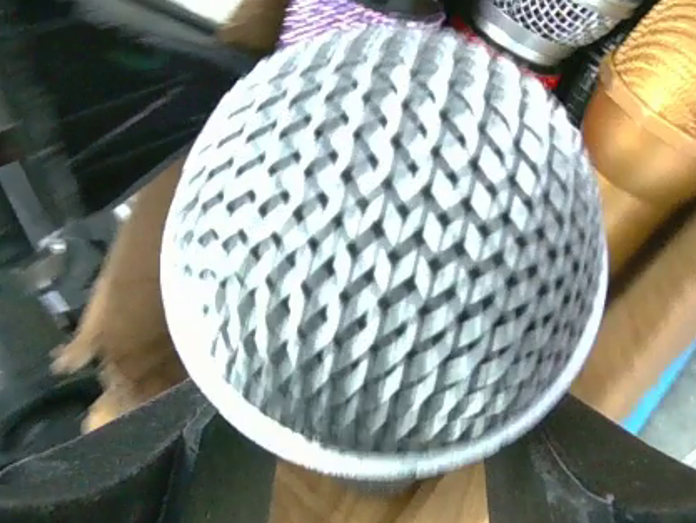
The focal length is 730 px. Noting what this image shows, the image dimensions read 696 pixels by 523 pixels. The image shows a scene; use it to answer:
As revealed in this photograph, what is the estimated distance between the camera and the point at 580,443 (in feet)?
0.27

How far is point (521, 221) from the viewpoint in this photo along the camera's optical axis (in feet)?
0.28

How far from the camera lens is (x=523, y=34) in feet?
0.64

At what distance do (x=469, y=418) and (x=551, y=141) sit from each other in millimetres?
36

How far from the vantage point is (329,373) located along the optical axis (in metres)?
0.08

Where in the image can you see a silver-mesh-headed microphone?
(383,251)

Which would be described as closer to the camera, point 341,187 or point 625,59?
point 341,187

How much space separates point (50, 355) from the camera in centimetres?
33.7

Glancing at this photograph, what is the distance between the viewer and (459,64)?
89mm

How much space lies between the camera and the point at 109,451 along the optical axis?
0.08 m

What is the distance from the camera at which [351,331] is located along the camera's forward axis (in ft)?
0.27

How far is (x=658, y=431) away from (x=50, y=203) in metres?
0.27

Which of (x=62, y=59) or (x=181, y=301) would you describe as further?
(x=62, y=59)

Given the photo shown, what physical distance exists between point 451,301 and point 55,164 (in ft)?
0.47

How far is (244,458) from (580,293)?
5.8cm

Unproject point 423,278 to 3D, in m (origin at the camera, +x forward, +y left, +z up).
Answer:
(0.080, -0.008, -0.002)

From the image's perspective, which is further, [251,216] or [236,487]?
[236,487]

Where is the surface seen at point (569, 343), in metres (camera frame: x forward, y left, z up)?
(0.091, -0.029, -0.010)
